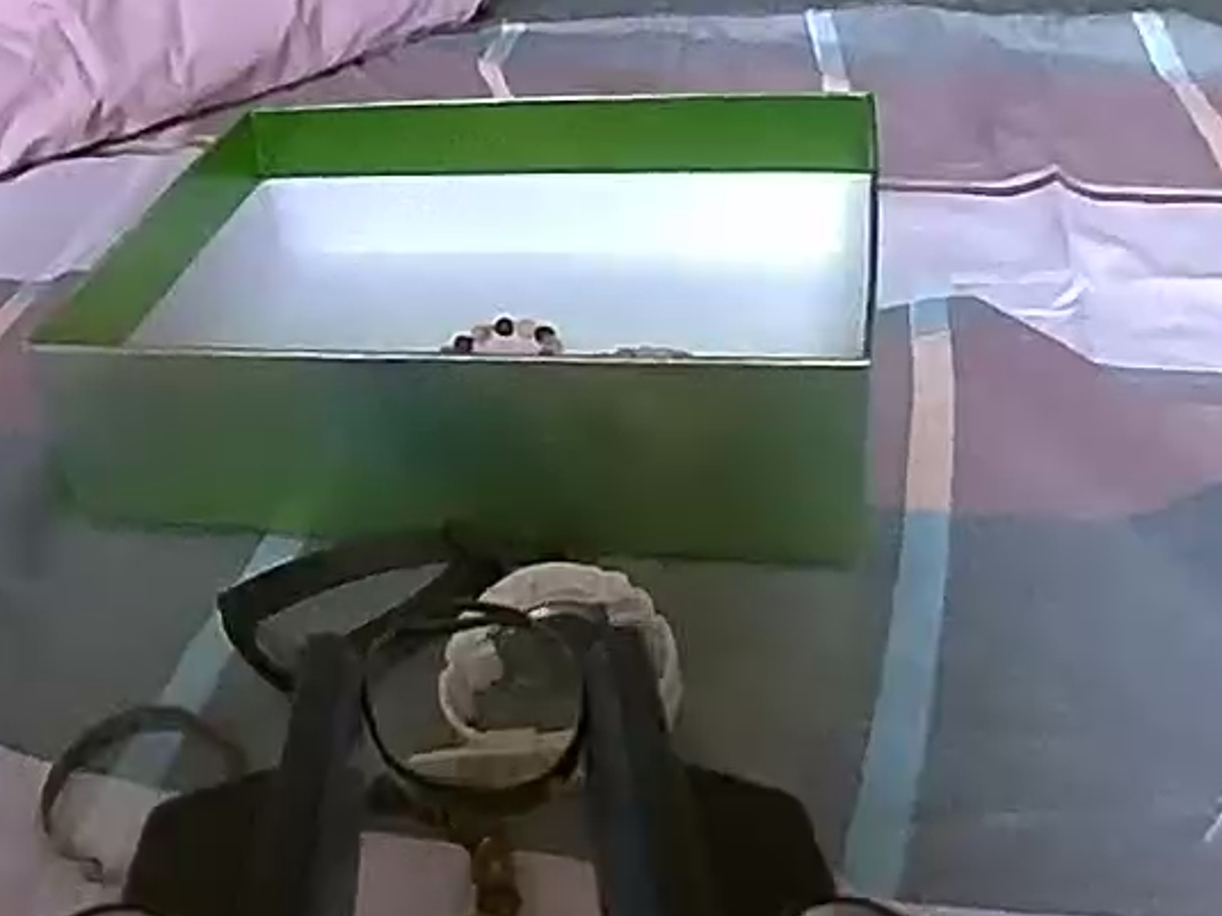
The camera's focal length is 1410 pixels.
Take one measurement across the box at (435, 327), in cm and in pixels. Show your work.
Actual span ~ 30.4 cm
Edges: (42, 327), (869, 327)
Apparent span = 869 - 42 = 827 px
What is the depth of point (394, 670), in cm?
40.3
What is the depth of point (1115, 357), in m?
0.48
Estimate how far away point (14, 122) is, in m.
0.75
